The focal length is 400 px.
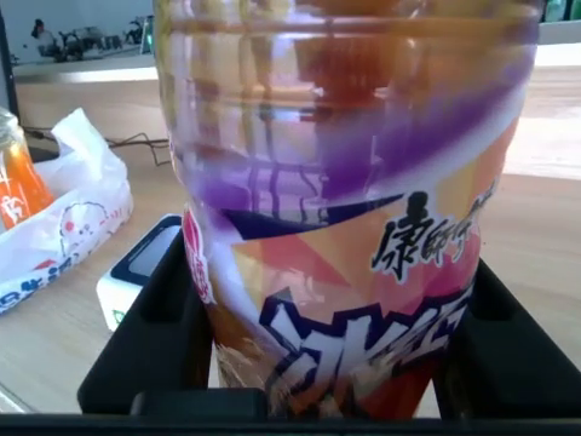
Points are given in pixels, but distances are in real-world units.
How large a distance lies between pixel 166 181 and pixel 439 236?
2.056 feet

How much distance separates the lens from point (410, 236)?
0.210 feet

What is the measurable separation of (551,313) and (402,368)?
0.997ft

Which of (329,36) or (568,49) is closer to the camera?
(329,36)

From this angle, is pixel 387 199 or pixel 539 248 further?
pixel 539 248

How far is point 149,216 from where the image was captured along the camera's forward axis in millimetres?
549

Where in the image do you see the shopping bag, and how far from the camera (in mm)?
(7,253), 393 mm

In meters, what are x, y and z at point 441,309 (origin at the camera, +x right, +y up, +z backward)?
(0.028, -0.017, -0.074)

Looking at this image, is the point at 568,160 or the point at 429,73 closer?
the point at 429,73

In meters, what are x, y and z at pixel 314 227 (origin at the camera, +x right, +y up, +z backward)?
(0.004, -0.001, -0.061)

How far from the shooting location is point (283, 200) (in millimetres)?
60

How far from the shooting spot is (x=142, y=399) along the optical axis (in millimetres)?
60

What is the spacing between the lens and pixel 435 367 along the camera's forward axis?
8.5cm

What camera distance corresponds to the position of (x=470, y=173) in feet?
0.208

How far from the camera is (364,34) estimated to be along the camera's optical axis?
5.0 cm

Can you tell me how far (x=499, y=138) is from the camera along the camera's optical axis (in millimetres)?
64

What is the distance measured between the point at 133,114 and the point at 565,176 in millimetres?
784

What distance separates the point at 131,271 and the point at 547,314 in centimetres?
34.3

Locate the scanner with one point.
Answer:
(148, 273)
